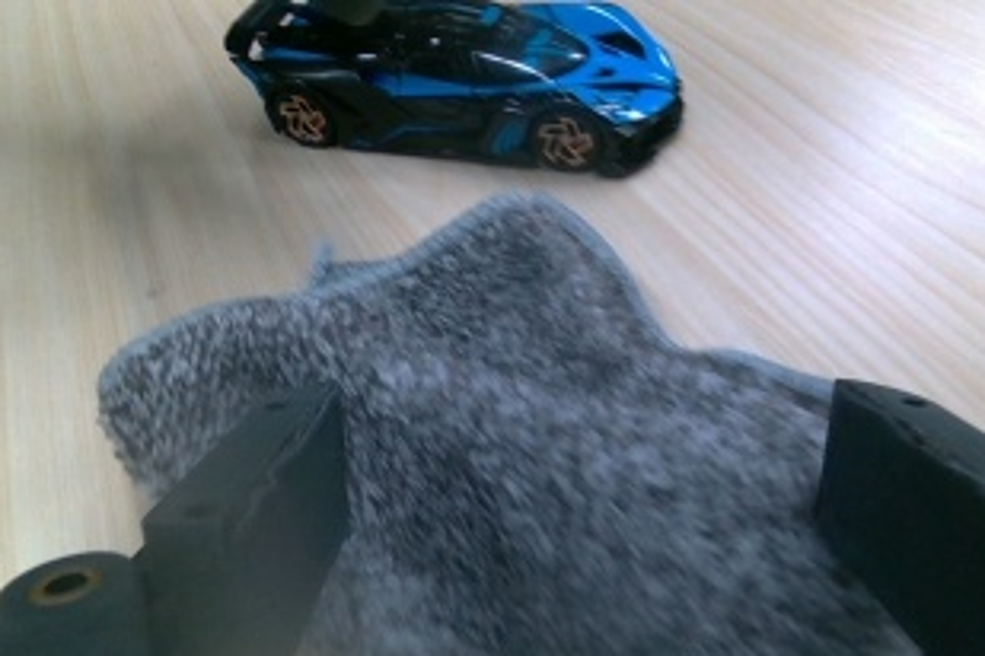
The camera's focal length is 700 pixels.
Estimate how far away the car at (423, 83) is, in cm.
22.8
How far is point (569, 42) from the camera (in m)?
0.222
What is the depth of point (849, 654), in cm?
8.1
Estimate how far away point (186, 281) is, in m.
0.202
